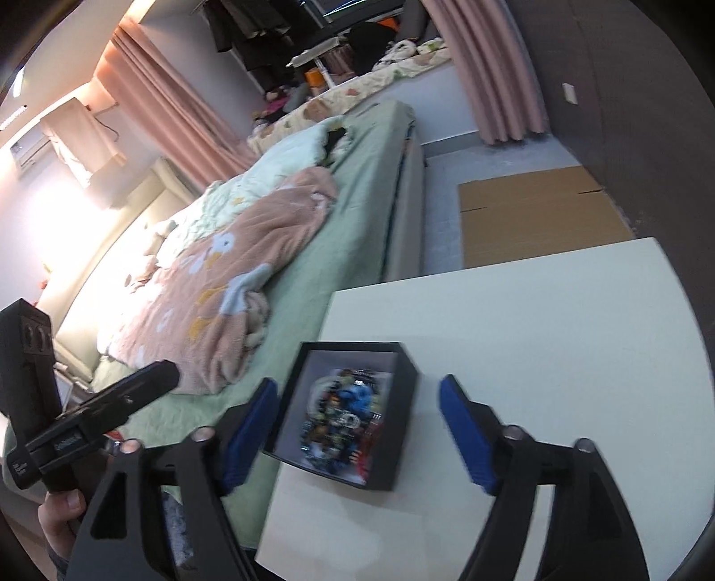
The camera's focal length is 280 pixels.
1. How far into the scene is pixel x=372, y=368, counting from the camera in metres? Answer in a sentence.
The camera depth at pixel x=372, y=368 is 0.249 metres.
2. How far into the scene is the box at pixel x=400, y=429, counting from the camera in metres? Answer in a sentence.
The camera depth at the box at pixel x=400, y=429 is 0.206 metres.
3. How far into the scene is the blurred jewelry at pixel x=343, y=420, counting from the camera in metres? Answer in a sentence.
The camera depth at the blurred jewelry at pixel x=343, y=420 is 0.222 metres.
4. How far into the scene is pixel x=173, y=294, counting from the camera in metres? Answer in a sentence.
The camera depth at pixel x=173, y=294 is 0.584 metres.
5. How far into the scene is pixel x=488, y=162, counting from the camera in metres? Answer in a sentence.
The camera depth at pixel x=488, y=162 is 1.211 metres.
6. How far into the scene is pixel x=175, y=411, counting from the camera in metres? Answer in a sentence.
The camera depth at pixel x=175, y=411 is 0.415 metres.
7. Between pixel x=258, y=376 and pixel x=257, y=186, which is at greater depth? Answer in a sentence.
Measured from the camera, the farther of pixel x=258, y=376 and pixel x=257, y=186 is pixel x=257, y=186.
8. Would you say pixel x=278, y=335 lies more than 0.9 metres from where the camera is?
No
